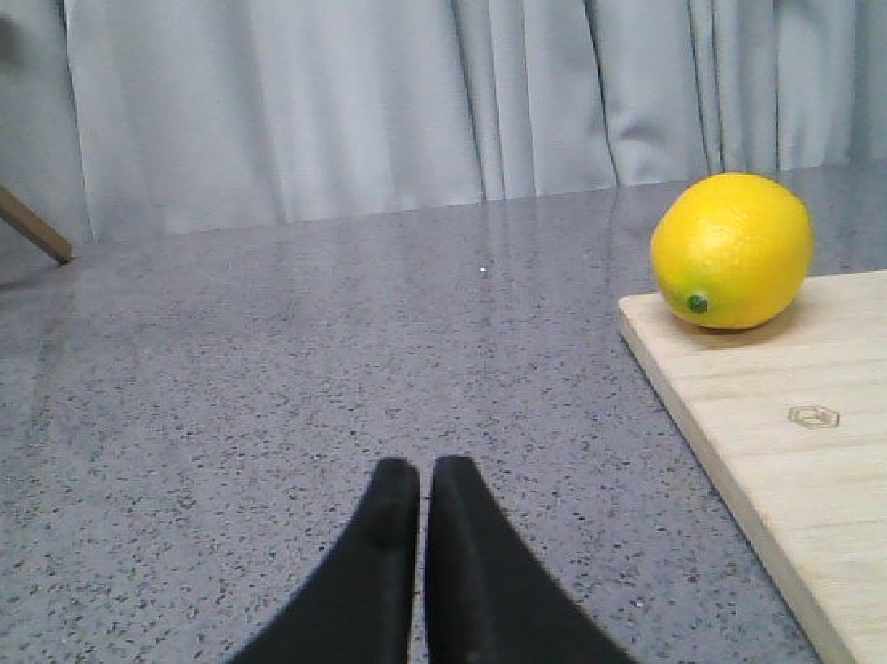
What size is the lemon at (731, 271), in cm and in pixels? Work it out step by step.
Actual span ≈ 7.2 cm
Edge pixels: (731, 174), (731, 327)
Span in pixels = 327 - 174 = 153 px
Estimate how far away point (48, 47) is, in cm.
69.3
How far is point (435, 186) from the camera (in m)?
0.740
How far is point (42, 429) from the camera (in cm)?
39.7
